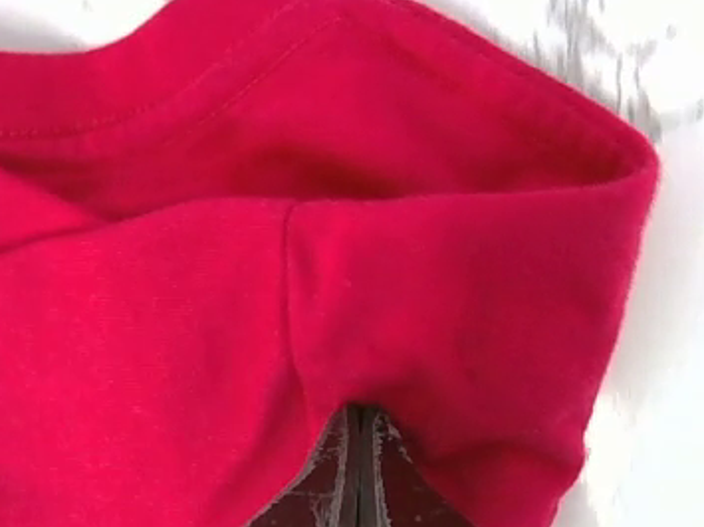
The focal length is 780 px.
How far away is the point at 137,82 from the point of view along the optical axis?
151 millimetres

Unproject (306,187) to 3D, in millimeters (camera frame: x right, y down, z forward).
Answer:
(-9, -14, 149)

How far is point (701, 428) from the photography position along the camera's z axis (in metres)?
0.142

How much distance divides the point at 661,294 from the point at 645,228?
12 millimetres

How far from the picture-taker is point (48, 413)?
0.156m

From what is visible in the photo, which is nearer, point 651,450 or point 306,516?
point 306,516

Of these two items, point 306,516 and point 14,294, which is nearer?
point 306,516

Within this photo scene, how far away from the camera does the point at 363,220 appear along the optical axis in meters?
0.137

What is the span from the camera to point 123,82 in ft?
0.498

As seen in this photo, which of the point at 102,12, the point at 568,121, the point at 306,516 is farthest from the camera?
the point at 102,12

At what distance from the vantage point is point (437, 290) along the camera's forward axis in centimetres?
13.6

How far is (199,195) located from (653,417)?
0.097 metres

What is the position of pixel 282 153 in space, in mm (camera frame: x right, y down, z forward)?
(-13, -21, 149)

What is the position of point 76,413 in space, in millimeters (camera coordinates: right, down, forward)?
(-55, 30, 155)

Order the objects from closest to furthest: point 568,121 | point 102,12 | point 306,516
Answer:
point 306,516, point 568,121, point 102,12

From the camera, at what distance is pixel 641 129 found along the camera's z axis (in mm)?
140

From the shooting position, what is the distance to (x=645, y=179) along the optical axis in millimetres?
131

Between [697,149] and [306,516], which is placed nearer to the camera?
[306,516]

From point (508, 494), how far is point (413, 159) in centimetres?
6.5

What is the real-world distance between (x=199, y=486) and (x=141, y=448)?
14mm

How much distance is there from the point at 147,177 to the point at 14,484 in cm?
6.9

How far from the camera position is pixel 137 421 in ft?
0.501
